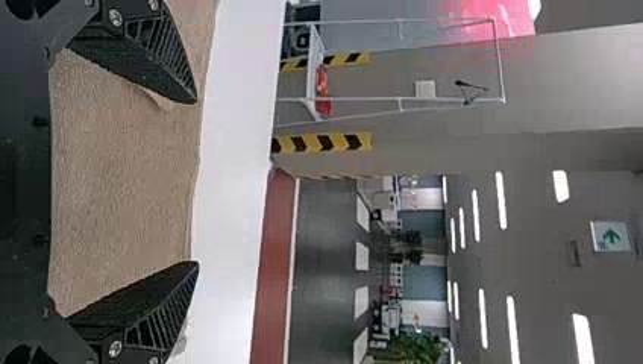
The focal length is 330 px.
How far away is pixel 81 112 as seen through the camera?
0.789 feet

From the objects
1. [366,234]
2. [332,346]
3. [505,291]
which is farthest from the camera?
[366,234]

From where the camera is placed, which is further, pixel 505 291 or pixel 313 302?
pixel 505 291

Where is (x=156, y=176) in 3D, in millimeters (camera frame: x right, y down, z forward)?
(-162, -4, 314)

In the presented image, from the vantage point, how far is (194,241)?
387 mm

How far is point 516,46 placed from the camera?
2.094m

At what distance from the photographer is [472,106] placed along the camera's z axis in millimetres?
2053

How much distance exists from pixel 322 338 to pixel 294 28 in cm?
355.9

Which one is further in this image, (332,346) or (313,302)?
(332,346)

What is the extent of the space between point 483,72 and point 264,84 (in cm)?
196.3

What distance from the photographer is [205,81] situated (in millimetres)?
409

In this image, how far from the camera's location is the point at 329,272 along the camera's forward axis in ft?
14.965

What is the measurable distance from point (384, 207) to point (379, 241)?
2.444 metres

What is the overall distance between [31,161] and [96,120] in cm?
18.4

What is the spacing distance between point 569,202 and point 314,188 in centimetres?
276.7

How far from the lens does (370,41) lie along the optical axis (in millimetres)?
2351

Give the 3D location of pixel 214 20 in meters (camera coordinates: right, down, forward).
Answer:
(-0.143, -0.204, 0.418)

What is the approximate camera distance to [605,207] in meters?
2.812

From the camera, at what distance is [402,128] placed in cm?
213.3

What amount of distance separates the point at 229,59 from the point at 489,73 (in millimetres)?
2067

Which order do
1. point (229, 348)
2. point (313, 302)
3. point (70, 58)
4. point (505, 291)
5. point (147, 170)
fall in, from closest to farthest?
point (70, 58)
point (147, 170)
point (229, 348)
point (313, 302)
point (505, 291)

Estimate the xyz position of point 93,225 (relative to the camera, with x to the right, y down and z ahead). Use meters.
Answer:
(-0.178, 0.034, 0.249)

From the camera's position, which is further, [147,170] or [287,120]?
[287,120]
